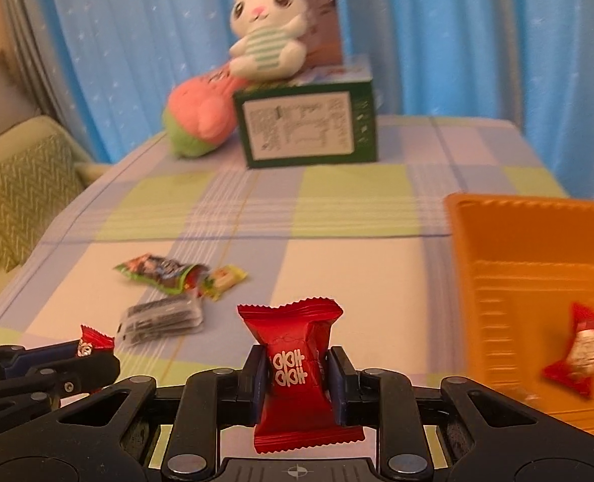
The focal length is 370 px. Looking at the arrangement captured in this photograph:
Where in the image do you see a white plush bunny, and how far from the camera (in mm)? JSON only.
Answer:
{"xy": [267, 37], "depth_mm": 487}

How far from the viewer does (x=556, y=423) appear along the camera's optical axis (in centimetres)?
5.8

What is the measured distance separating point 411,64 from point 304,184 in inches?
17.17

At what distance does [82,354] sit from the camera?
0.164 metres

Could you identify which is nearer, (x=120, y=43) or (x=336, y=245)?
(x=336, y=245)

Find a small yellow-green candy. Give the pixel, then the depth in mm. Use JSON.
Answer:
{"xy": [222, 280], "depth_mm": 370}

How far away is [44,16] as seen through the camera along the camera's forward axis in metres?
1.004

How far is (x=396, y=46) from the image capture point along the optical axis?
2.177 feet

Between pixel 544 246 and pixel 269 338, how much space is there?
12.77 inches

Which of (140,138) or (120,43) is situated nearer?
(120,43)

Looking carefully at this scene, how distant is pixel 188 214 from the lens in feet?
1.626

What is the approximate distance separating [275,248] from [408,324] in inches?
6.74

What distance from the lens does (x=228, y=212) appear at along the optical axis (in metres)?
0.480

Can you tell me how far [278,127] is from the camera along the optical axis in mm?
531

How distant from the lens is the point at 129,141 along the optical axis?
1.284 m

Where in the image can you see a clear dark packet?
(161,321)

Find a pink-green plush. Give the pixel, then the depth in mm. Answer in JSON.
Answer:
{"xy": [197, 120], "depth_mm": 590}

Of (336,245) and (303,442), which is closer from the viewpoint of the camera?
(303,442)

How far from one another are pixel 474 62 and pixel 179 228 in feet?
2.185

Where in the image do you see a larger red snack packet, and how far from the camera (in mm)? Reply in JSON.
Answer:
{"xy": [295, 370], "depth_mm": 121}

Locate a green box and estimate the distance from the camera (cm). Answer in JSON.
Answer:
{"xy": [308, 128], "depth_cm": 52.6}

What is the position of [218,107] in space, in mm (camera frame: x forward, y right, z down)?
(586, -127, -221)

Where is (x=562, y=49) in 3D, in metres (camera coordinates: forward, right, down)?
(0.547, 0.530, -0.398)
